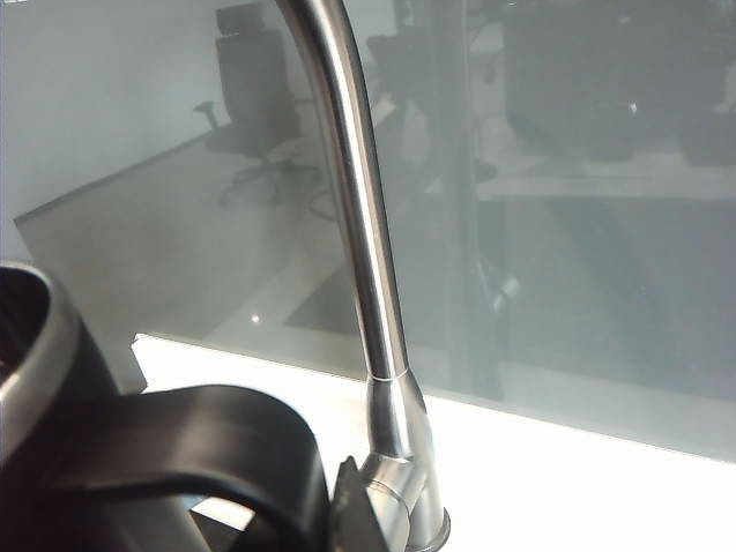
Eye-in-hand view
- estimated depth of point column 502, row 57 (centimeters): 27
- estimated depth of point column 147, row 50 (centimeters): 38
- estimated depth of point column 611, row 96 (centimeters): 25
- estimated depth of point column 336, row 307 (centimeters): 40
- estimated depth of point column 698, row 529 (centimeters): 32
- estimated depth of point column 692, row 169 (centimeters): 25
